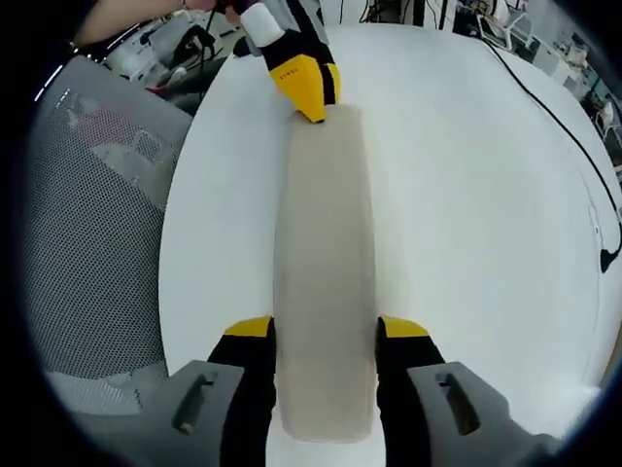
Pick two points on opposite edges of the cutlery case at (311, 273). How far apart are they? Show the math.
True size ≈ 5.6 cm
Opposite edges: (274, 273), (375, 273)
Apparent size = 375 - 274 = 101 px
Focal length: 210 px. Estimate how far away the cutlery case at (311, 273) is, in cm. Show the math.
Depth = focal length × true size / apparent size = 210 × 5.6 / 101 = 11.6 cm
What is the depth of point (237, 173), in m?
0.175
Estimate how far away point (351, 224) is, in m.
0.116
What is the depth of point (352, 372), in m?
0.088
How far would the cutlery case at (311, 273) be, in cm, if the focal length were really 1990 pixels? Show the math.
Depth = focal length × true size / apparent size = 1990 × 5.6 / 101 = 110.3 cm
